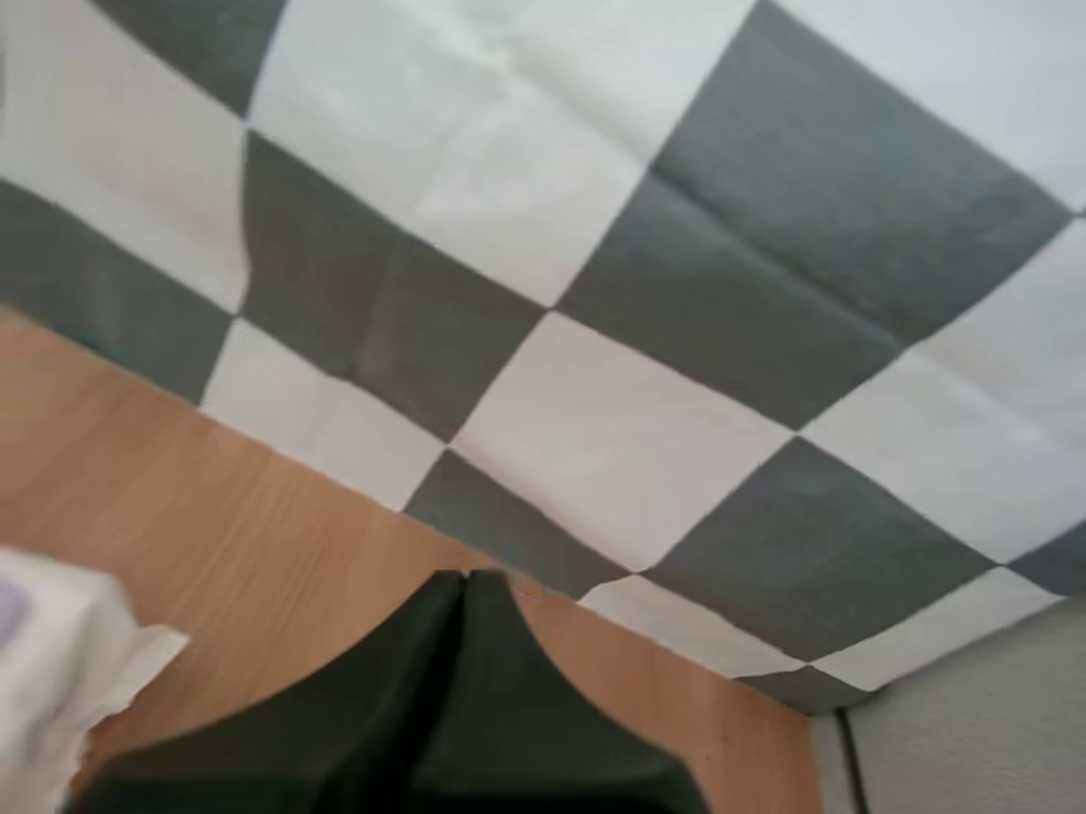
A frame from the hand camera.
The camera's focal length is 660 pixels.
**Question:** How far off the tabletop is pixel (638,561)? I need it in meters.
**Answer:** 0.093 meters

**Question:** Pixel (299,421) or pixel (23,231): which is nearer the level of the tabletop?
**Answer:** Pixel (299,421)

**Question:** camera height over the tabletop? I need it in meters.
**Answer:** 0.395 meters

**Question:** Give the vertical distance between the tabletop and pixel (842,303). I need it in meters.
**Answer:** 0.316 meters

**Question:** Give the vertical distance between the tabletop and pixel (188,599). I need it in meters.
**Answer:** 0.000 meters

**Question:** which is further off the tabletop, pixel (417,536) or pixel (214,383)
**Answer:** Pixel (214,383)

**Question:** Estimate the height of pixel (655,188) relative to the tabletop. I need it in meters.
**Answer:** 0.310 meters

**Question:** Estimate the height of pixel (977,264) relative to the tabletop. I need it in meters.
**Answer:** 0.361 meters

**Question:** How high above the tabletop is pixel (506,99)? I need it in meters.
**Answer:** 0.304 meters

